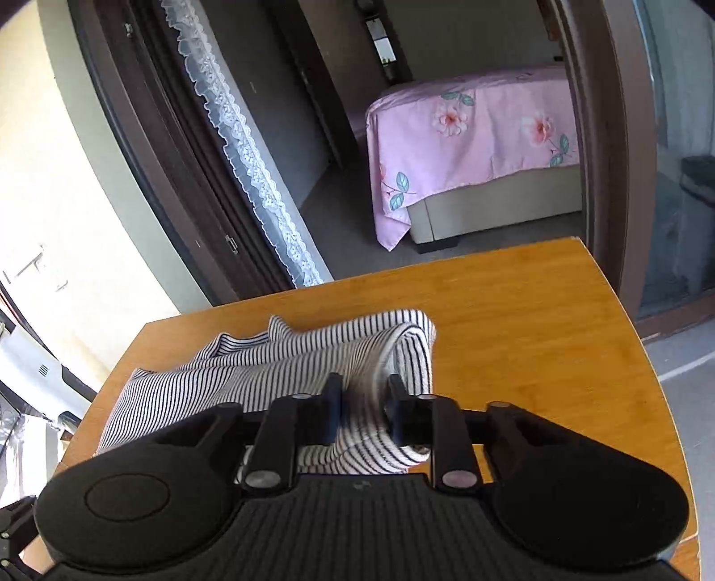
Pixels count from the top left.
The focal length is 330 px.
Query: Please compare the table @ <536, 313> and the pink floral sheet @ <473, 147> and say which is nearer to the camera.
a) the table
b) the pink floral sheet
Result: a)
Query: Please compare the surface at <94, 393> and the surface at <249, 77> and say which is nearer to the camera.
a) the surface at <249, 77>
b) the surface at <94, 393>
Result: b)
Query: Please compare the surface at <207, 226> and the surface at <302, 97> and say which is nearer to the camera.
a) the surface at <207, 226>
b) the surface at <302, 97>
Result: a)
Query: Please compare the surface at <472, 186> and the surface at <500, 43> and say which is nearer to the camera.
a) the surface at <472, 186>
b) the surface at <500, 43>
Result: a)
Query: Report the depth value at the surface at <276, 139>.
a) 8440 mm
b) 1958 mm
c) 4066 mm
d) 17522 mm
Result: b)
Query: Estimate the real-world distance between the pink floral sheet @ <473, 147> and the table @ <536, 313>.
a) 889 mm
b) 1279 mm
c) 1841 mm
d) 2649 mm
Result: a)
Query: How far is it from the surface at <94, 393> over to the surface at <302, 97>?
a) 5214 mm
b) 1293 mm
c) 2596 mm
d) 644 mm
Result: c)
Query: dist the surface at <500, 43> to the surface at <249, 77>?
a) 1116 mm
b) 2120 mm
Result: b)
